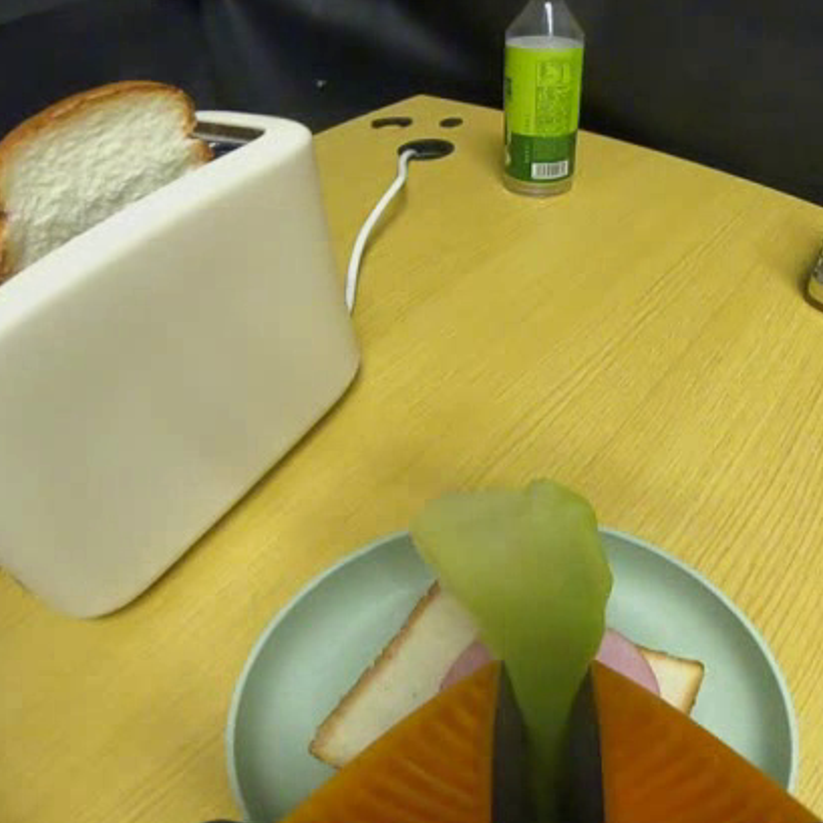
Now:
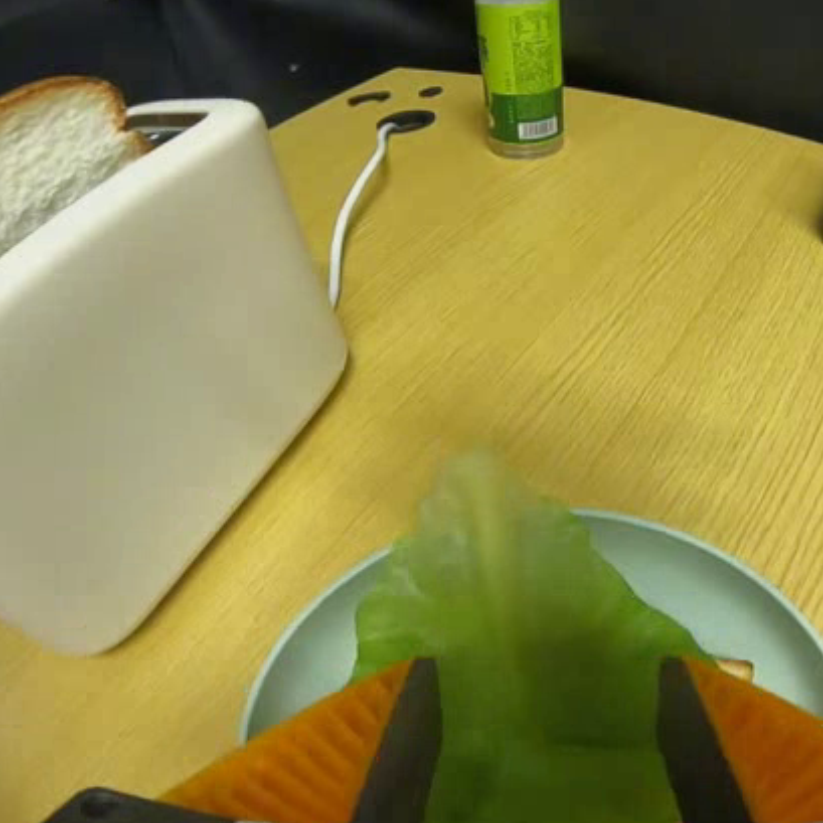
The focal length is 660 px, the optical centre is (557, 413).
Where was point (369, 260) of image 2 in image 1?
[384, 278]
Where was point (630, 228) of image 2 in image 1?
[627, 271]
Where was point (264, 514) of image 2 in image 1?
[268, 502]
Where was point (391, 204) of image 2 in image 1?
[407, 227]
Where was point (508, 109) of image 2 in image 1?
[525, 149]
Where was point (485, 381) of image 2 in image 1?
[483, 399]
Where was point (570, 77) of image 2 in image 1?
[585, 122]
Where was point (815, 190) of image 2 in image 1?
[802, 248]
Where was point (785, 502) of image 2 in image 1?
[745, 527]
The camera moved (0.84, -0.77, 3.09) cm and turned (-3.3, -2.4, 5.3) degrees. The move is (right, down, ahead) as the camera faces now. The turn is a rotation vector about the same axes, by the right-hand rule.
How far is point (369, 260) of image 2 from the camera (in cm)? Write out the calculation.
Same point in image 1: (384, 278)
Lens distortion: too large to triangulate
Depth: about 39.9 cm
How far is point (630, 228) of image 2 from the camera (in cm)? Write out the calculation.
Same point in image 1: (627, 271)
Lens distortion: too large to triangulate
Depth: about 41.7 cm
